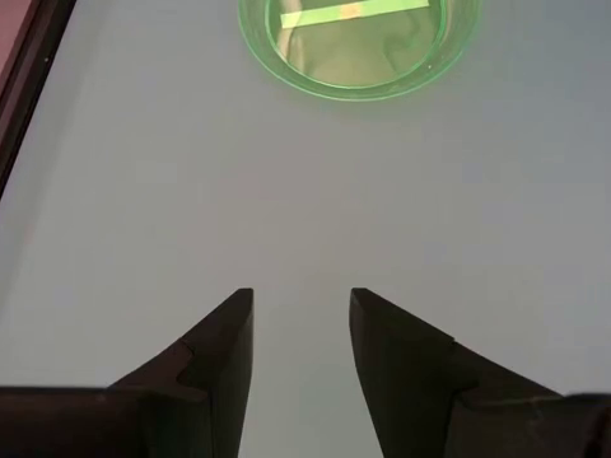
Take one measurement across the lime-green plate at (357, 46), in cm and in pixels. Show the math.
Actual size: about 13.5 cm
Edges: (251, 50), (461, 50)
Apparent size = 461 - 251 = 210 px
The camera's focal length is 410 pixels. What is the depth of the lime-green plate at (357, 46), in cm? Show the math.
Depth = focal length * actual size / apparent size = 410 * 13.5 / 210 = 26.4 cm
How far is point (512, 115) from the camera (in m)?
0.248
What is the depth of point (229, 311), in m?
0.089
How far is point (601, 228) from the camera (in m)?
0.228
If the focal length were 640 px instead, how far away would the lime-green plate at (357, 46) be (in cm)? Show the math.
Depth = focal length * actual size / apparent size = 640 * 13.5 / 210 = 41.1 cm
